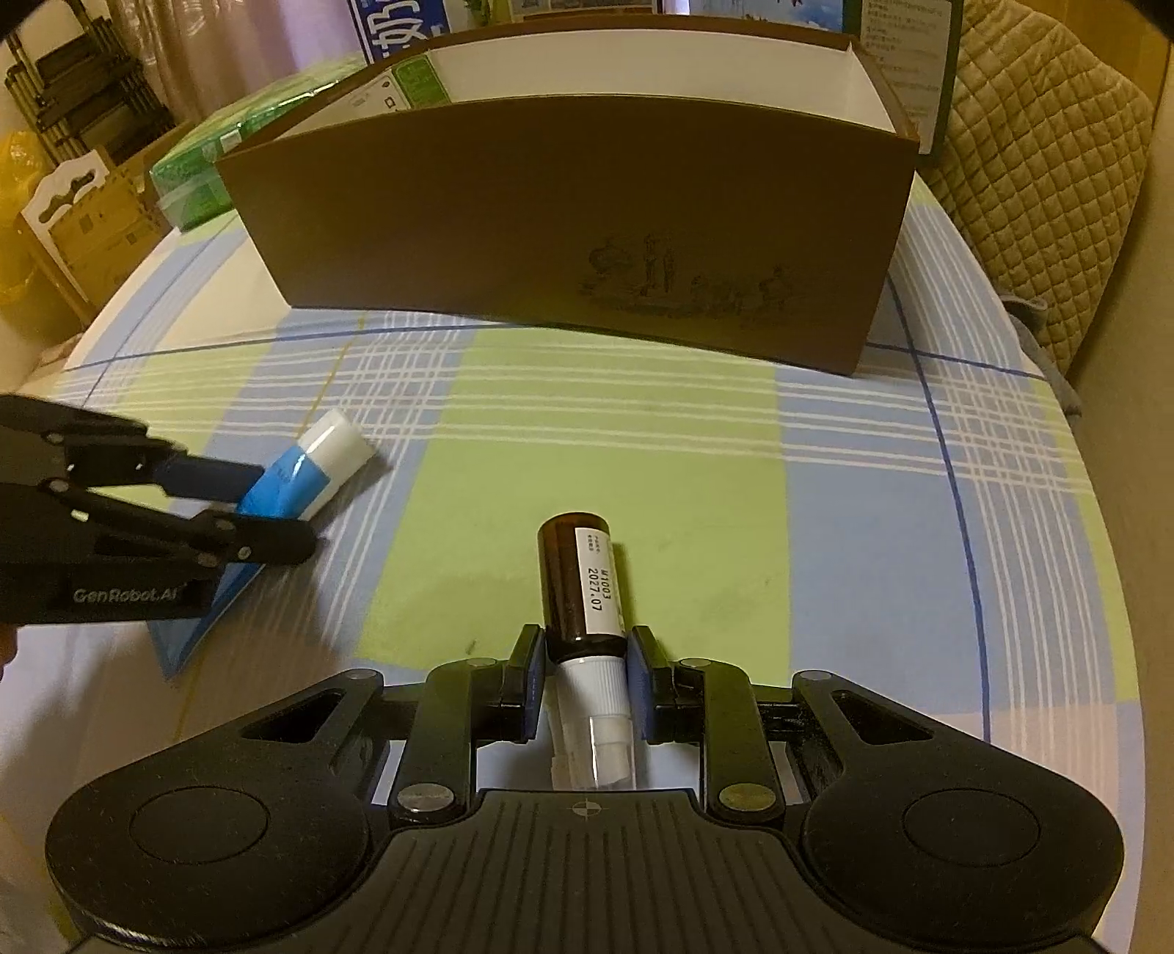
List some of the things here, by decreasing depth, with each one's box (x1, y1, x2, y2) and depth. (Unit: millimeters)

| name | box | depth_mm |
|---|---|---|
| green plastic package | [150, 53, 367, 231] | 409 |
| brown cardboard box | [218, 15, 918, 373] | 168 |

